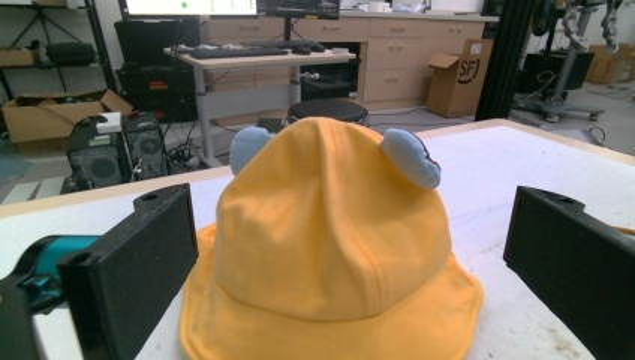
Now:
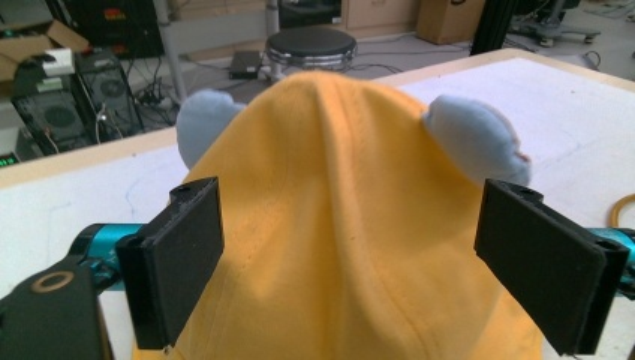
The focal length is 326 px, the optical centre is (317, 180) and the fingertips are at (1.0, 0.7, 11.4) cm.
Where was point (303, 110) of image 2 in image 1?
[309, 136]
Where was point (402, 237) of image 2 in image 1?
[368, 215]
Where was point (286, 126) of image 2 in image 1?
[299, 146]
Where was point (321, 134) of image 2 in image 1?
[319, 150]
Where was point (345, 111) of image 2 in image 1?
[333, 136]
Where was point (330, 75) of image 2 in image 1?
[327, 118]
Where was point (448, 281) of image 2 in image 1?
[396, 241]
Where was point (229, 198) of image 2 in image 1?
[261, 190]
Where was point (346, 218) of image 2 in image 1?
[331, 195]
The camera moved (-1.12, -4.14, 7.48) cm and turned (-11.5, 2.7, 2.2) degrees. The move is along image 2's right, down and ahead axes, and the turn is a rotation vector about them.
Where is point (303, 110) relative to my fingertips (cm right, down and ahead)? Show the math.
Match in image 1: (309, 136)
Lens distortion: small
Without the rotation = (309, 136) rotated by (11.5, -2.7, -2.2) degrees = (290, 67)
Parallax in y = 67 - 110 = -43 px
Pixels from centre = 67 - 180 = -113 px
Depth = (focal length × move down - pixels from centre × move ahead) / parallax = (326 × (-4.14) - (-113) × 7.48) / (-43) = (-1349.64 - (-845.24)) / (-43) = -504.4 / (-43) = 11.7 cm
Right of the camera = (x - centre x) × depth / focal length = (303 - 317) × 11.7 / 326 = -0.5 cm
Down from the camera = (y - centre y) × depth / focal length = (110 - 180) × 11.7 / 326 = -2.5 cm
Offset = (right, down, depth) - fingertips = (-0.5, -2.5, 11.7) - (1.0, 0.7, 11.4) = (-1.5, -3.2, 0.3) cm
Is that point where the fingertips would close? no
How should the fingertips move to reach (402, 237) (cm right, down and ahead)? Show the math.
Match in image 1: (368, 215)
Lens distortion: small
Without the rotation = (368, 215) rotated by (11.5, -2.7, -2.2) degrees = (352, 148)
Parallax in y = 148 - 237 = -89 px
Pixels from centre = 148 - 180 = -32 px
Depth = (focal length × move down - pixels from centre × move ahead) / parallax = (326 × (-4.14) - (-32) × 7.48) / (-89) = (-1349.64 - (-239.36)) / (-89) = -1110.28 / (-89) = 12.5 cm
Right of the camera = (x - centre x) × depth / focal length = (402 - 317) × 12.5 / 326 = 3.3 cm
Down from the camera = (y - centre y) × depth / focal length = (237 - 180) × 12.5 / 326 = 2.2 cm
Offset = (right, down, depth) - fingertips = (3.3, 2.2, 12.5) - (1.0, 0.7, 11.4) = (2.3, 1.5, 1.1) cm
Is that point where the fingertips would close? maybe
